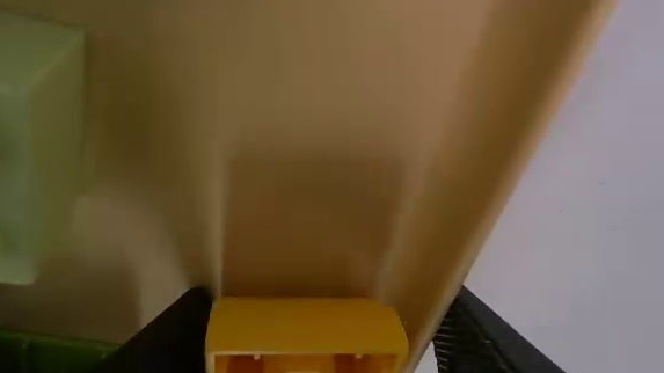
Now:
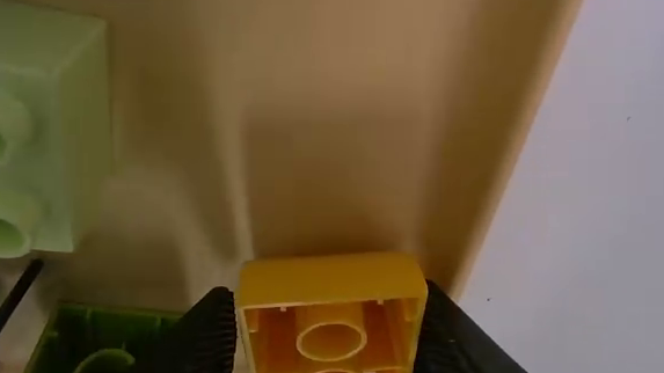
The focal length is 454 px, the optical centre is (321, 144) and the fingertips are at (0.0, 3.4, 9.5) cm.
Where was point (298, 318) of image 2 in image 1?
[268, 366]
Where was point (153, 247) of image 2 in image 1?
[112, 276]
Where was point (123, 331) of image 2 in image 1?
[62, 363]
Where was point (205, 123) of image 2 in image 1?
[186, 153]
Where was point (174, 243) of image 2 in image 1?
[136, 274]
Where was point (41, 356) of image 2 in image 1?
out of view
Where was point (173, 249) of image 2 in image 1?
[134, 280]
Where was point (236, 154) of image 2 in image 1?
[216, 189]
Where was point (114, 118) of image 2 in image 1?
[85, 138]
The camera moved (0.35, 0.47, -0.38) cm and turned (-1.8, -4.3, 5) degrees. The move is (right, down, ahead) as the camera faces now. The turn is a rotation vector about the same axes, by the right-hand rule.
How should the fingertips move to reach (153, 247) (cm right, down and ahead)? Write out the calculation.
Same point in image 1: (112, 276)
Lens distortion: small
Without the rotation = (112, 276) rotated by (1.8, 4.3, -5) degrees = (165, 273)
Disparity in y = 273 − 247 = 26 px
Pixels from centre = 273 − 144 = 129 px
Depth = (focal length × move down − pixels from centre × move ahead) ÷ disparity = (454 × 0.47 − 129 × (-0.38)) ÷ 26 = (213.38 − (-49.02)) ÷ 26 = 262.4 ÷ 26 = 10.1 cm
Right of the camera = (x − centre x) × depth ÷ focal length = (153 − 321) × 10.1 ÷ 454 = -3.7 cm
Down from the camera = (y − centre y) × depth ÷ focal length = (247 − 144) × 10.1 ÷ 454 = 2.3 cm
Offset = (right, down, depth) − fingertips = (-3.7, 2.3, 10.1) − (0.0, 3.4, 9.5) = (-3.7, -1.1, 0.6) cm
Between the fingers? maybe
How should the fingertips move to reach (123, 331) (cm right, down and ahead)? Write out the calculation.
Same point in image 1: (62, 363)
Lens distortion: small
Without the rotation = (62, 363) rotated by (1.8, 4.3, -5) degrees = (127, 357)
Disparity in y = 357 − 331 = 26 px
Pixels from centre = 357 − 144 = 213 px
Depth = (focal length × move down − pixels from centre × move ahead) ÷ disparity = (454 × 0.47 − 213 × (-0.38)) ÷ 26 = (213.38 − (-80.94)) ÷ 26 = 294.32 ÷ 26 = 11.3 cm
Right of the camera = (x − centre x) × depth ÷ focal length = (123 − 321) × 11.3 ÷ 454 = -4.9 cm
Down from the camera = (y − centre y) × depth ÷ focal length = (331 − 144) × 11.3 ÷ 454 = 4.7 cm
Offset = (right, down, depth) − fingertips = (-4.9, 4.7, 11.3) − (0.0, 3.4, 9.5) = (-4.9, 1.3, 1.8) cm
Between the fingers? no
